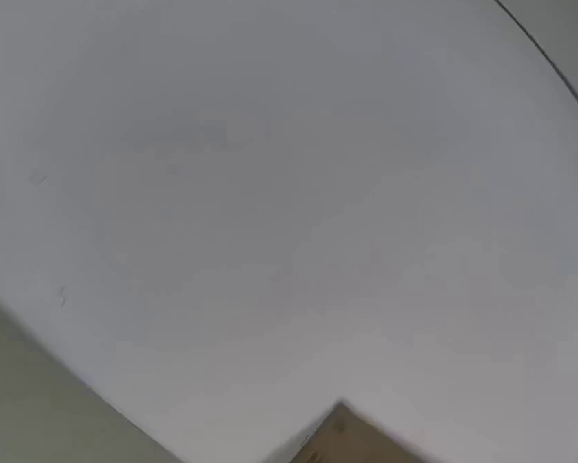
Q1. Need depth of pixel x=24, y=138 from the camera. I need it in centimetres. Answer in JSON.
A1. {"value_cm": 110.9}

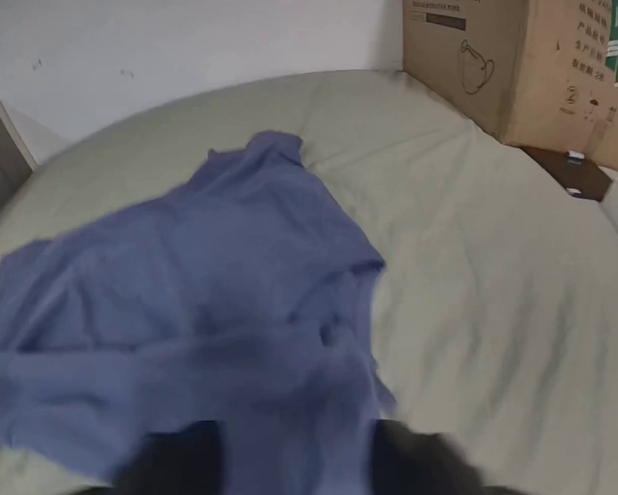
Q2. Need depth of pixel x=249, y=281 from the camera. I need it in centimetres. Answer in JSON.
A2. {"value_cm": 26.7}

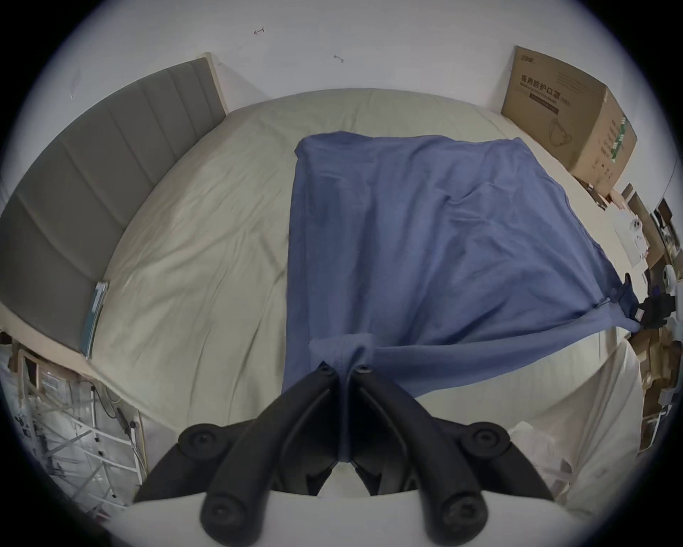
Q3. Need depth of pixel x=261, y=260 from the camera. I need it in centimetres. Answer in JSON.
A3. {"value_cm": 21.3}

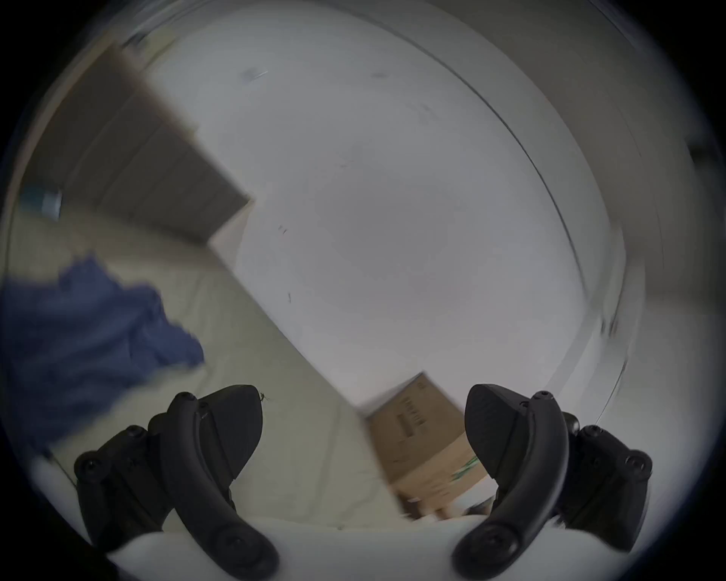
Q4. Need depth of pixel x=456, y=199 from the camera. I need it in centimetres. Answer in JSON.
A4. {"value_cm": 134.1}

